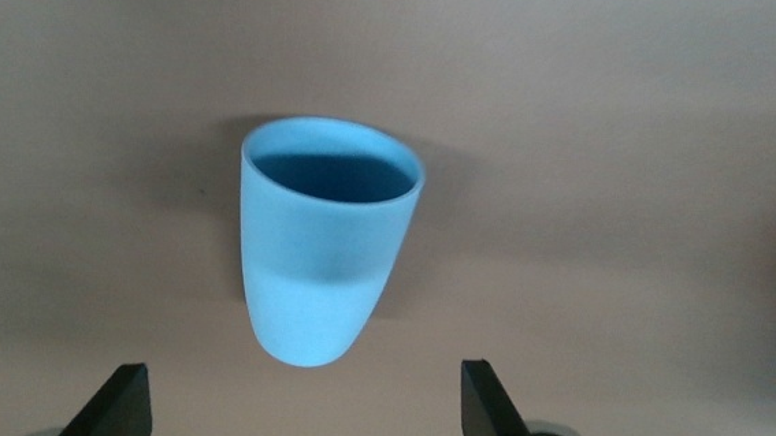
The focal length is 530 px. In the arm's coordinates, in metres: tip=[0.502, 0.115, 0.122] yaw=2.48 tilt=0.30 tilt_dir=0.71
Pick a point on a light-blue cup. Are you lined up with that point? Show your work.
Light-blue cup: at (330, 186)
Where the gripper would land: (322, 264)
Error right in the image: about 0.000 m
Error up in the image: about 0.009 m
Image right, in the arm's axes = (cos(yaw), sin(yaw)) = (cos(2.48), sin(2.48)) = (-0.789, 0.614)
Image up, in the arm's axes = (-sin(yaw), cos(yaw)) = (-0.614, -0.789)
Move = error right * image right + error up * image up = 0.000 * (-0.789, 0.614) + 0.009 * (-0.614, -0.789) = (-0.006, -0.007) m
New position = tip + move = (0.502, 0.115) + (-0.006, -0.007) = (0.496, 0.108) m
Length of the move = sqrt((-0.006)^2 + (-0.007)^2) = 0.009 m
Lined up (within 0.02 m)? 0.009 < 0.02, so yes
